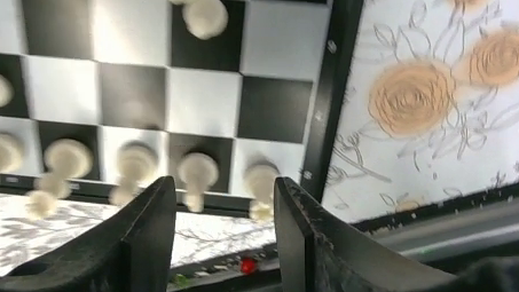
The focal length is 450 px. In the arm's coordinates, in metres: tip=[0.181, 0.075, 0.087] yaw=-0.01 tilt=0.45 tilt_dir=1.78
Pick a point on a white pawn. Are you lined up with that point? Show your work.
White pawn: at (205, 14)
Where the gripper would land: (236, 120)
Gap right in the image ~ -0.010 m
Gap up in the image ~ 0.050 m
Image right, in the arm's axes = (cos(yaw), sin(yaw)) = (cos(-0.01), sin(-0.01)) = (1.000, -0.010)
Image up, in the arm's axes = (-sin(yaw), cos(yaw)) = (0.010, 1.000)
Move = gap right * image right + gap up * image up = -0.010 * (1.000, -0.010) + 0.050 * (0.010, 1.000) = (-0.009, 0.050) m
New position = tip + move = (0.181, 0.075) + (-0.009, 0.050) = (0.172, 0.125) m
Distance to move = sqrt((-0.009)**2 + 0.050**2) = 0.051 m
Lined up (within 0.02 m)? 0.051 >= 0.02, so no
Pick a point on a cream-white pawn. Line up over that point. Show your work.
Cream-white pawn: at (197, 168)
Where the gripper would land: (236, 120)
Gap right in the image ~ -0.018 m
Gap up in the image ~ -0.023 m
Image right, in the arm's axes = (cos(yaw), sin(yaw)) = (cos(-0.01), sin(-0.01)) = (1.000, -0.010)
Image up, in the arm's axes = (-sin(yaw), cos(yaw)) = (0.010, 1.000)
Move = gap right * image right + gap up * image up = -0.018 * (1.000, -0.010) + (-0.023) * (0.010, 1.000) = (-0.018, -0.023) m
New position = tip + move = (0.181, 0.075) + (-0.018, -0.023) = (0.163, 0.052) m
Distance to move = sqrt((-0.018)**2 + (-0.023)**2) = 0.029 m
Already lined up (within 0.02 m)? 0.029 >= 0.02, so no
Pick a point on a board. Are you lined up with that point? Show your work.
Board: at (101, 60)
Where the gripper would land: (236, 120)
Gap right in the image ~ -0.058 m
Gap up in the image ~ 0.027 m
Image right, in the arm's axes = (cos(yaw), sin(yaw)) = (cos(-0.01), sin(-0.01)) = (1.000, -0.010)
Image up, in the arm's axes = (-sin(yaw), cos(yaw)) = (0.010, 1.000)
Move = gap right * image right + gap up * image up = -0.058 * (1.000, -0.010) + 0.027 * (0.010, 1.000) = (-0.058, 0.028) m
New position = tip + move = (0.181, 0.075) + (-0.058, 0.028) = (0.123, 0.103) m
Distance to move = sqrt((-0.058)**2 + 0.028**2) = 0.064 m
Lined up (within 0.02 m)? 0.064 >= 0.02, so no
